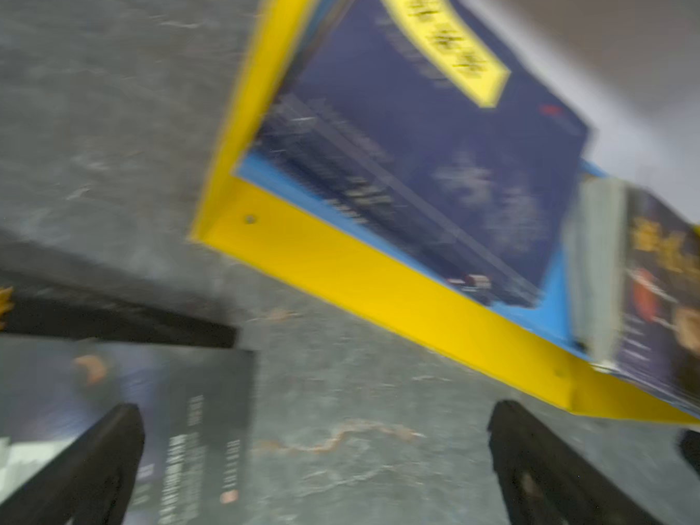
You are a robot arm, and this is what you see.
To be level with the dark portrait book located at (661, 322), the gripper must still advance fifteen centimetres.
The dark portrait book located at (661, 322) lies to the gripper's right.
